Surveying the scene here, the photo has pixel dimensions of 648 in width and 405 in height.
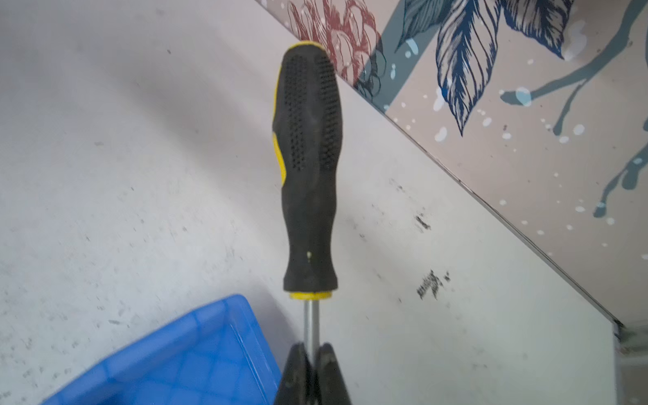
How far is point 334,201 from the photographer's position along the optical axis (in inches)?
3.64

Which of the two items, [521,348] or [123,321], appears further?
[521,348]

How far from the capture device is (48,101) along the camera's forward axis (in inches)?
11.85

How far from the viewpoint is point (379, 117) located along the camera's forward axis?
533 millimetres

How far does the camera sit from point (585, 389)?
38.3 centimetres

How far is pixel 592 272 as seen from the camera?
1.635 ft

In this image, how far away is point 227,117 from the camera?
0.390m

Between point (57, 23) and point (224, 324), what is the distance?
45.2cm

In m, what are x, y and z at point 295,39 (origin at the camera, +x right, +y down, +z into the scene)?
(-0.060, -0.316, 0.565)

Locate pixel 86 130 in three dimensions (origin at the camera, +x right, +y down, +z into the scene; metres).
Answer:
(-0.272, -0.078, 0.302)

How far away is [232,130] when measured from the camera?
38.1cm

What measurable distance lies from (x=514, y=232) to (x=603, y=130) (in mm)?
202

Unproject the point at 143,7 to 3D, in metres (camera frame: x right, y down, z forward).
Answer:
(-0.301, -0.305, 0.442)

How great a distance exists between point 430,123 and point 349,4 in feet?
0.866

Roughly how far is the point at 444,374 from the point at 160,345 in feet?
0.970

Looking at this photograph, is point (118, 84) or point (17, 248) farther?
point (118, 84)

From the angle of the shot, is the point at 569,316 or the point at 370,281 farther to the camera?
the point at 569,316

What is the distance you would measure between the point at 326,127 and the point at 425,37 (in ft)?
1.620

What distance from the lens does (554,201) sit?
1.590 feet

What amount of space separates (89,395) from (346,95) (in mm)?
512

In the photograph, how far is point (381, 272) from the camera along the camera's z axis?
35.6 cm

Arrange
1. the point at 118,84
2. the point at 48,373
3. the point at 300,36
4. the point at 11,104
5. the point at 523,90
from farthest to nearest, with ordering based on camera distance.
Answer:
the point at 300,36 → the point at 523,90 → the point at 118,84 → the point at 11,104 → the point at 48,373

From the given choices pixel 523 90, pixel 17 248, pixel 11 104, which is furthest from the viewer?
pixel 523 90
